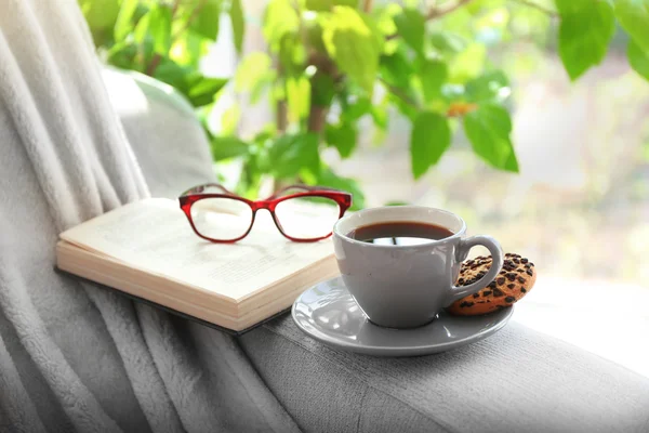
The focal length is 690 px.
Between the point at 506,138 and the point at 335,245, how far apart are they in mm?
509

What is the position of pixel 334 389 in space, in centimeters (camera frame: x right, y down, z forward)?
(1, 14, 56)

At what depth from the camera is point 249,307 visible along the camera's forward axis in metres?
0.60

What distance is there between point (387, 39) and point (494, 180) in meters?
0.96

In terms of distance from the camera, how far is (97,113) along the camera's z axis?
811 millimetres

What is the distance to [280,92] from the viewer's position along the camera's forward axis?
140cm

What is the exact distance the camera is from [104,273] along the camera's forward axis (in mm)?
696

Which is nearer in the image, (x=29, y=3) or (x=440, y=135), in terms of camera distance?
(x=29, y=3)

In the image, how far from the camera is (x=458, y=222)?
0.59 metres

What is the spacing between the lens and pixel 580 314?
132 cm

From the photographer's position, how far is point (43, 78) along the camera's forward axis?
76 centimetres

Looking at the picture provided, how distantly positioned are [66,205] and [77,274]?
3.3 inches

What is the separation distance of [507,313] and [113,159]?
50 centimetres

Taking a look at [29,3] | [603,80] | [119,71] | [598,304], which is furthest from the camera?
[603,80]

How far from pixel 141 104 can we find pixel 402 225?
486 mm

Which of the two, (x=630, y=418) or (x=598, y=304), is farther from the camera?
(x=598, y=304)

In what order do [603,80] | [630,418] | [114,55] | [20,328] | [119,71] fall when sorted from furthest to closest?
[603,80] → [114,55] → [119,71] → [20,328] → [630,418]

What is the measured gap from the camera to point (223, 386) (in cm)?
67

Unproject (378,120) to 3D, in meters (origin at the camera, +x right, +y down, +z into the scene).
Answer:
(0.11, -0.19, 1.37)

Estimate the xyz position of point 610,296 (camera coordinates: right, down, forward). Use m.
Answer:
(0.69, 0.19, 1.65)

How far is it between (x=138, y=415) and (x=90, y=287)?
0.14m

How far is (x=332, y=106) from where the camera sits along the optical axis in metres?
1.33

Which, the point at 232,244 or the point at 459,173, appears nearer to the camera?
the point at 232,244
